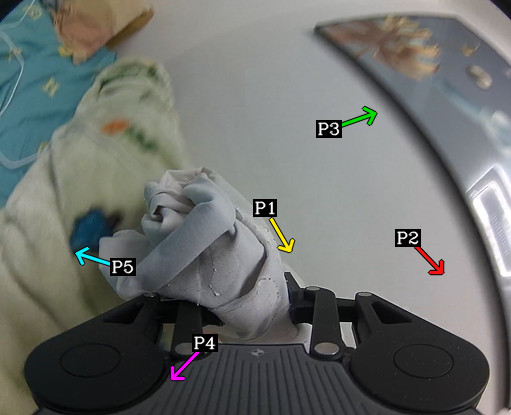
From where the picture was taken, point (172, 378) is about 5 centimeters away.
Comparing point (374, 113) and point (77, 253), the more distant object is point (374, 113).
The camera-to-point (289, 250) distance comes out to 54 centimeters.
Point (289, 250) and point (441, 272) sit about 37 centimeters from each other.
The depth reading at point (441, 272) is 43 centimeters.
